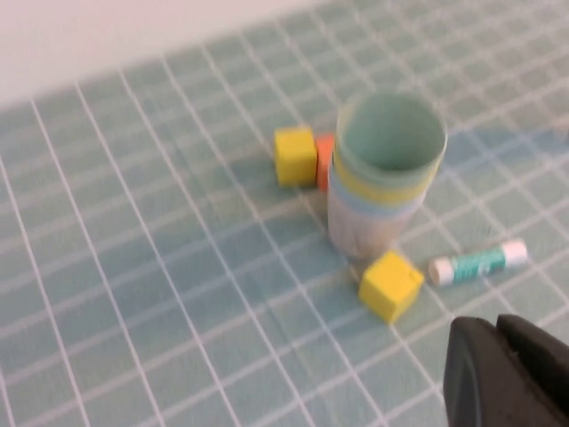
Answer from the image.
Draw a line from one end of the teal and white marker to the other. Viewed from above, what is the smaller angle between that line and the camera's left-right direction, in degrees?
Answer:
16 degrees
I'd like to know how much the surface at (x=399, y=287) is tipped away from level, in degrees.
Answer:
3 degrees
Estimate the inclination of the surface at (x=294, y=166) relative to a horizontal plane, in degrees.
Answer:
89 degrees
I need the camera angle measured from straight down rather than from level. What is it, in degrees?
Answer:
35 degrees
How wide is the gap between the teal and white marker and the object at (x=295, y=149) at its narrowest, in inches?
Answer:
5 in
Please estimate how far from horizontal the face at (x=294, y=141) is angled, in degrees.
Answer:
2 degrees
